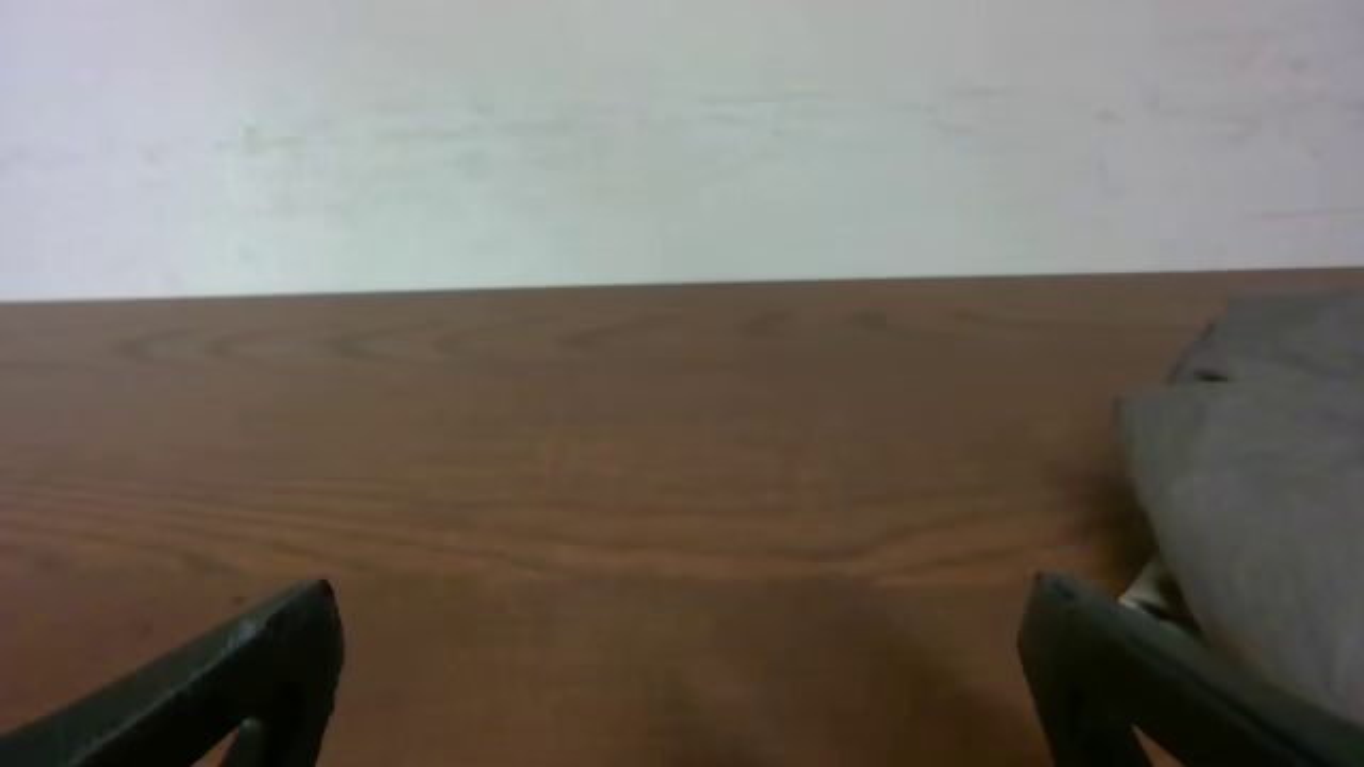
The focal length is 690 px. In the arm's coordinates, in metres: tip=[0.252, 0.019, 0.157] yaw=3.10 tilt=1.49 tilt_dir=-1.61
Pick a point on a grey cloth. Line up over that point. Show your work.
Grey cloth: pixel (1243, 437)
Going straight down, the gripper lands: below the picture
Error right in the picture: about 0.184 m
Error up in the picture: about 0.127 m
Picture right, in the arm's axes = (cos(yaw), sin(yaw)) = (cos(3.10), sin(3.10)) = (-0.999, 0.042)
Picture up, in the arm's axes = (-sin(yaw), cos(yaw)) = (-0.042, -0.999)
Move = error right * picture right + error up * picture up = 0.184 * (-0.999, 0.042) + 0.127 * (-0.042, -0.999) = (-0.189, -0.119) m
Target = tip + move = (0.252, 0.019) + (-0.189, -0.119) = (0.063, -0.100) m
Length of the move = sqrt((-0.189)^2 + (-0.119)^2) = 0.223 m
Lined up already (within 0.02 m)? 0.223 >= 0.02, so no
